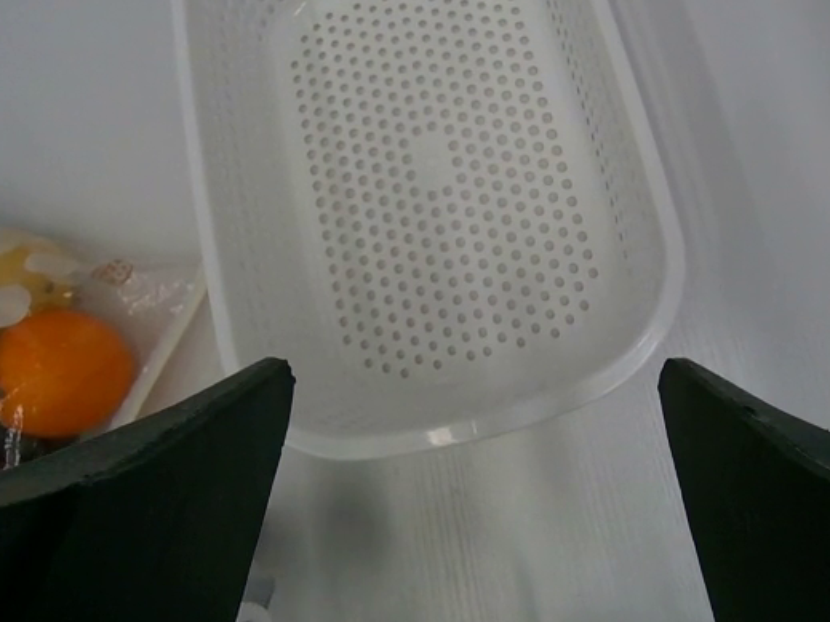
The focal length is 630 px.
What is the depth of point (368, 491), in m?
0.38
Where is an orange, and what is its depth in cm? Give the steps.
Pixel: (64, 366)
Endpoints: (63, 309), (63, 437)
Size in the image = 437 - 309 = 128 px
True size ~ 7.6 cm
Depth = focal length * true size / size in the image = 630 * 7.6 / 128 = 37.4 cm
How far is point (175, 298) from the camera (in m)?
0.42
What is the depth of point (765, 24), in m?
0.40
